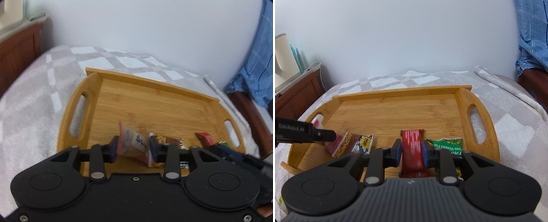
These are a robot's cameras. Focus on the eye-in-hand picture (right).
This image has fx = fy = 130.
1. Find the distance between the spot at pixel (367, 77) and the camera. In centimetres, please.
55.9 cm
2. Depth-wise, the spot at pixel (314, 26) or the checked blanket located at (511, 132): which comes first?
The checked blanket located at (511, 132)
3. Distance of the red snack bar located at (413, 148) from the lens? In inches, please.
6.6 in
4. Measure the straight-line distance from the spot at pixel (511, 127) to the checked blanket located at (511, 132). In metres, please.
0.013 m
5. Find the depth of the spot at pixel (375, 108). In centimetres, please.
28.9 cm
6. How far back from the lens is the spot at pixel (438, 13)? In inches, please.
15.3 in
